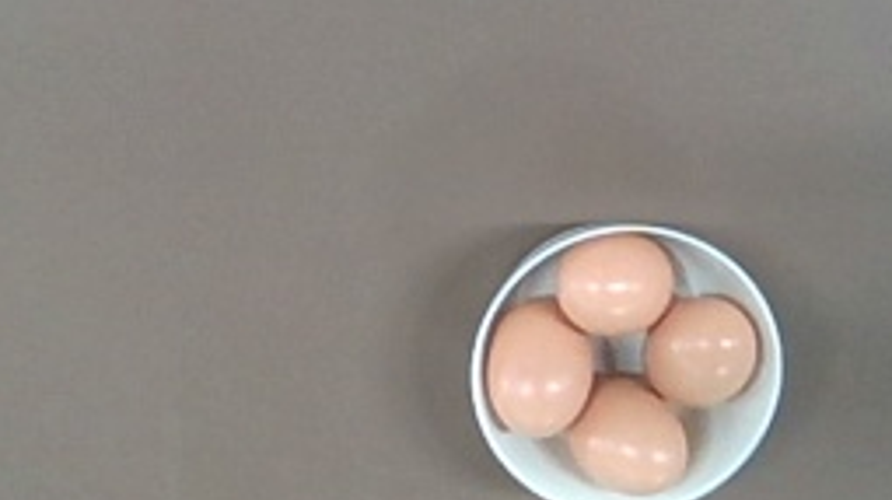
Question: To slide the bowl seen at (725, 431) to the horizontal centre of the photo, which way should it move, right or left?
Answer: left

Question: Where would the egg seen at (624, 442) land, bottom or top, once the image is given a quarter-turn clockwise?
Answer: bottom

